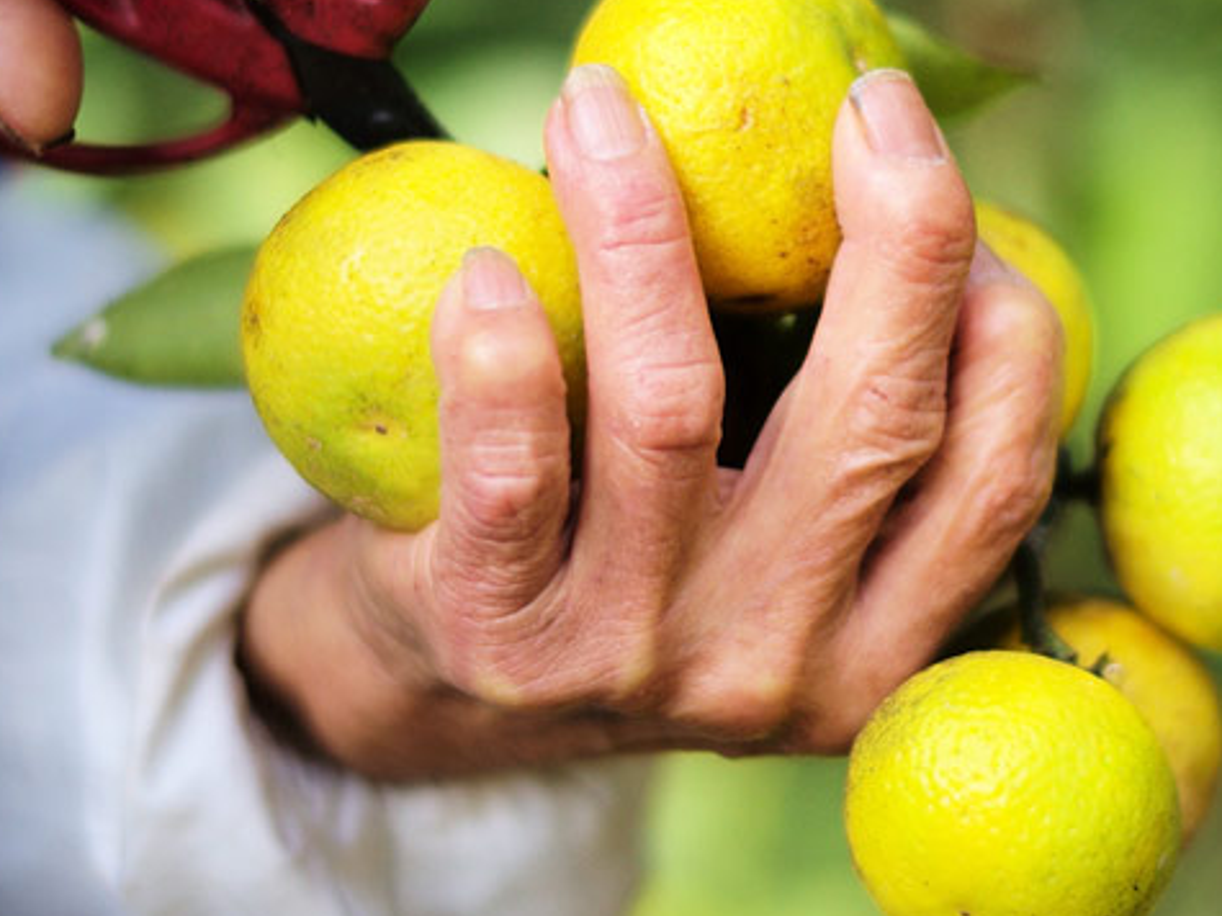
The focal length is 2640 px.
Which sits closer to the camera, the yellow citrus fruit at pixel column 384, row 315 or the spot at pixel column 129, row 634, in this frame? Between the yellow citrus fruit at pixel column 384, row 315 and the spot at pixel column 129, row 634, the one that comes first in depth is the yellow citrus fruit at pixel column 384, row 315.
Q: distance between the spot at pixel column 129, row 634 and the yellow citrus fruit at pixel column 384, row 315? The real-world distance between the spot at pixel column 129, row 634 and the yellow citrus fruit at pixel column 384, row 315 is approximately 17.7 centimetres.
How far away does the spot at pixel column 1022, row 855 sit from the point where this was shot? In camera coordinates, the spot at pixel column 1022, row 855 has a depth of 38.4 centimetres.
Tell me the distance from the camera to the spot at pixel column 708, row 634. In camera coordinates, the spot at pixel column 708, row 634 has a depth of 42.3 centimetres.
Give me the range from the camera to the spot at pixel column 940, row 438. The spot at pixel column 940, row 438 is at a depth of 41.1 centimetres.
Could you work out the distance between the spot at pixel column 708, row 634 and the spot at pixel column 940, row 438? The estimated distance from the spot at pixel column 940, row 438 to the spot at pixel column 708, row 634 is 5.0 centimetres.
